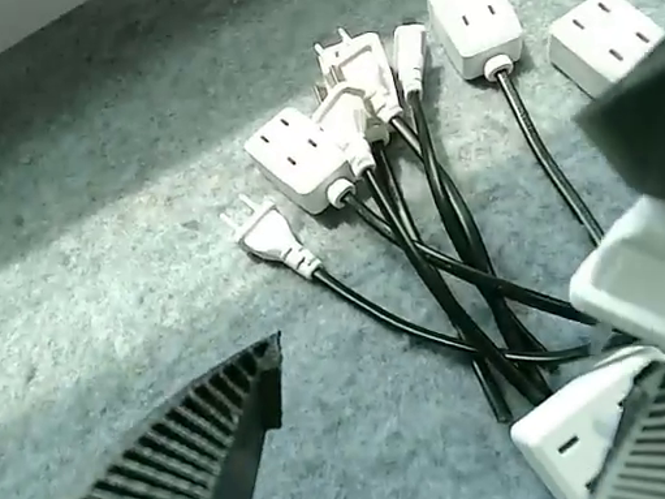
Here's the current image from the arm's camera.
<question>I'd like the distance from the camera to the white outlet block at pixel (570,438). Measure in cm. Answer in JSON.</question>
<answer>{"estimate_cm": 16.9}</answer>
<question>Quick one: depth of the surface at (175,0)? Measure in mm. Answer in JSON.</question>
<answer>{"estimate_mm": 369}</answer>
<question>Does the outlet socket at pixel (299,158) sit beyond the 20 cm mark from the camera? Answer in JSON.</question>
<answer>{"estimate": true}</answer>
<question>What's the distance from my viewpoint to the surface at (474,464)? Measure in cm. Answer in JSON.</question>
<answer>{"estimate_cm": 19.5}</answer>
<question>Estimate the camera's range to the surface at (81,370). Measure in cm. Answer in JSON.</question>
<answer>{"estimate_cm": 25.4}</answer>
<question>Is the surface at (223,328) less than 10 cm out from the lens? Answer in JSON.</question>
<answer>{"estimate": false}</answer>
